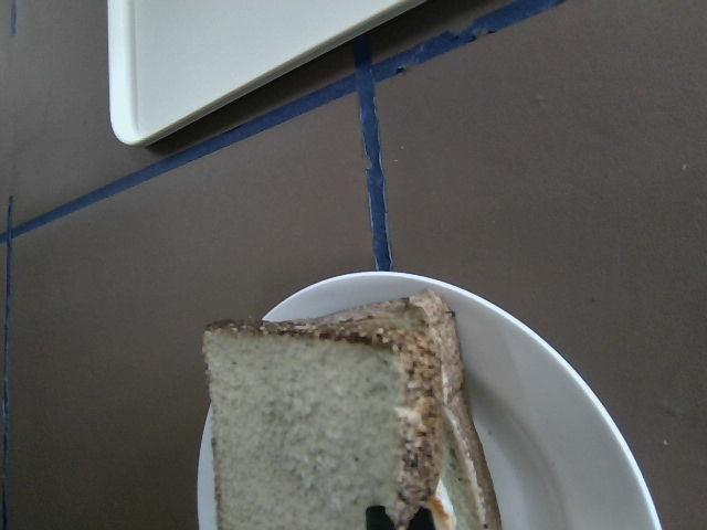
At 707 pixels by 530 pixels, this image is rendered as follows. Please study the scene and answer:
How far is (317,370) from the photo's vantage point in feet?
0.472

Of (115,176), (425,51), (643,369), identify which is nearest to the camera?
(643,369)

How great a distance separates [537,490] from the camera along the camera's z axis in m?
0.180

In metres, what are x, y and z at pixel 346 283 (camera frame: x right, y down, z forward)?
(-0.004, 0.008, 0.215)

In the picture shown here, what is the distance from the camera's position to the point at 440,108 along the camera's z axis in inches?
9.23

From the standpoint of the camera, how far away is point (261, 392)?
6.11 inches

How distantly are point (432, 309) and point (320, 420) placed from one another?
0.059m

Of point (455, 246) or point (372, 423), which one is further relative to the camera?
point (455, 246)

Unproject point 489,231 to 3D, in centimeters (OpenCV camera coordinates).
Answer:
(5.7, -1.4, 21.7)

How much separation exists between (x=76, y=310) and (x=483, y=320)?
1.123 feet

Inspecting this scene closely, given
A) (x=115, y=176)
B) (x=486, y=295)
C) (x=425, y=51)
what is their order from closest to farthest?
(x=486, y=295) < (x=425, y=51) < (x=115, y=176)

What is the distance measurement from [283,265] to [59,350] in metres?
0.247

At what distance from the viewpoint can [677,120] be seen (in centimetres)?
18.1

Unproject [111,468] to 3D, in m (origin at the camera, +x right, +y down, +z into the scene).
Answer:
(-0.170, 0.144, 0.356)

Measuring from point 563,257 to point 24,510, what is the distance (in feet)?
1.531

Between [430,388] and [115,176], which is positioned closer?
[430,388]

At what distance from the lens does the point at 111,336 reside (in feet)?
1.215

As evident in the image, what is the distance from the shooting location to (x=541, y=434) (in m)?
0.175

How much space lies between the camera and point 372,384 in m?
0.135

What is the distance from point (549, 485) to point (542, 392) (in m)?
0.033

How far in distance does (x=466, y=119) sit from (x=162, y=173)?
220 mm

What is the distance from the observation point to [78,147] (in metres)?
0.419

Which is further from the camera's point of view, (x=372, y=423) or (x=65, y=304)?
(x=65, y=304)
